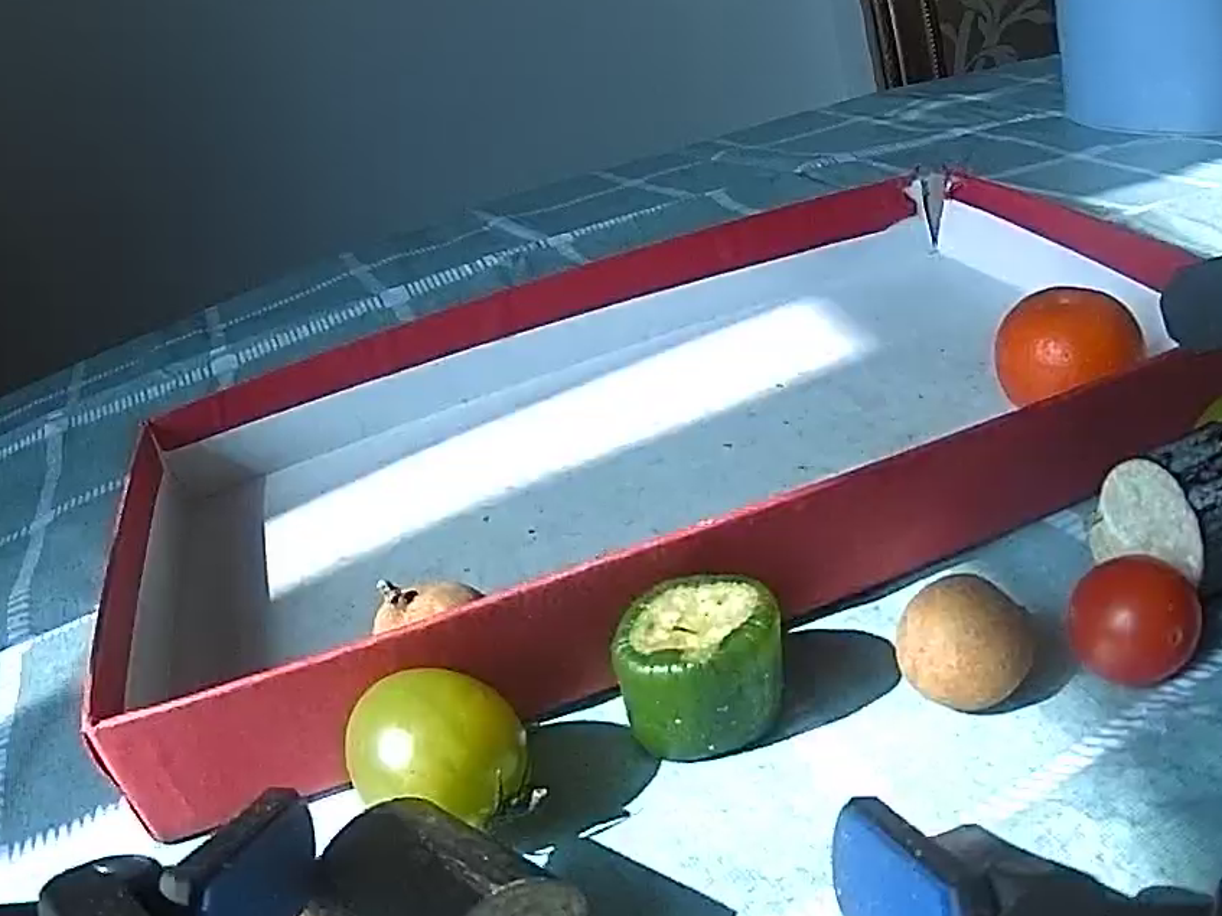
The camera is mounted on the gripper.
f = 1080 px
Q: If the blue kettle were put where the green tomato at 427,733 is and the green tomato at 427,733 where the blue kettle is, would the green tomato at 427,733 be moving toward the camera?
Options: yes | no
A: no
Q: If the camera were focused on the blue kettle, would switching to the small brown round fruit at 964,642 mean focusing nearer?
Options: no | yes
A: yes
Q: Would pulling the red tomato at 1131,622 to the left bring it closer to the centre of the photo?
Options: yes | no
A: yes
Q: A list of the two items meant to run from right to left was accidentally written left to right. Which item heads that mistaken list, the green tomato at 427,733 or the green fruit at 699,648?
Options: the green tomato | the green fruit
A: the green tomato
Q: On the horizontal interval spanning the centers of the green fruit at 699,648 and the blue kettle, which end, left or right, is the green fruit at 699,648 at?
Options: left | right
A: left
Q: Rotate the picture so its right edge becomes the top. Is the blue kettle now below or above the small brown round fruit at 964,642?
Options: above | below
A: above
